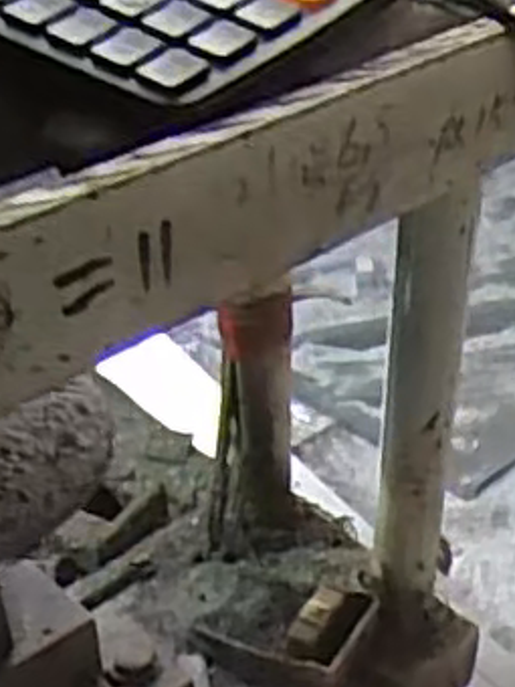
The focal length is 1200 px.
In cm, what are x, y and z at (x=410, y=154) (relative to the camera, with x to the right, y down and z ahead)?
(4.9, -5.9, 38.9)

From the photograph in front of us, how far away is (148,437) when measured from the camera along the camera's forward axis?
75.1 centimetres

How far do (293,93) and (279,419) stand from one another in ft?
0.987

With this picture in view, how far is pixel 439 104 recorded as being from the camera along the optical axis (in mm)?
388

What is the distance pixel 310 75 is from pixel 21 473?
6.27 inches

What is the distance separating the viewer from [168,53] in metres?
0.356

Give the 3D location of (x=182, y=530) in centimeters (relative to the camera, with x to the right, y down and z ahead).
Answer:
(-4.2, 10.4, 66.8)

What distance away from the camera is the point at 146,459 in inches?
28.83

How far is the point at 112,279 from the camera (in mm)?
322

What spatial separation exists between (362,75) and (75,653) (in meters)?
0.261

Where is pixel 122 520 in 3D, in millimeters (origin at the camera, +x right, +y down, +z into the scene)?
(-74, 97, 664)

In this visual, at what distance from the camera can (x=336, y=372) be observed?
1867 millimetres

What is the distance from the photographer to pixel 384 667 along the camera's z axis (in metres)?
0.592

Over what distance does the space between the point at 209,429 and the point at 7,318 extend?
460 mm

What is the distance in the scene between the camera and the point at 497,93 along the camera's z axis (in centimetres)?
40.6

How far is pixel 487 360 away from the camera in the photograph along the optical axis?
1911mm

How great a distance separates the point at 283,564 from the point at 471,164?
0.292 m
